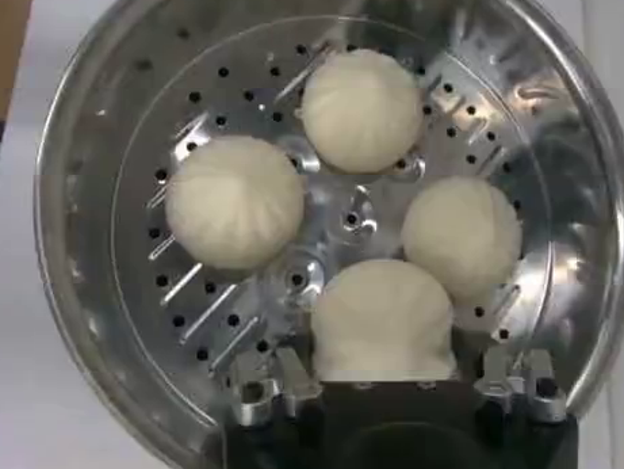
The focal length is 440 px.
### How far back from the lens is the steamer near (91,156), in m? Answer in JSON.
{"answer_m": 0.233}

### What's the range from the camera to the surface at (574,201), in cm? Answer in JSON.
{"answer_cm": 23.7}

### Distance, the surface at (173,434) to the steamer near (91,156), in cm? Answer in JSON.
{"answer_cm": 14.0}

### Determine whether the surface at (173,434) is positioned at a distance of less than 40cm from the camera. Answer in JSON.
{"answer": true}

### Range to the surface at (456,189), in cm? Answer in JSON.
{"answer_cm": 25.1}

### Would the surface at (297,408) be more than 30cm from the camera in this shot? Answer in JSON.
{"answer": false}

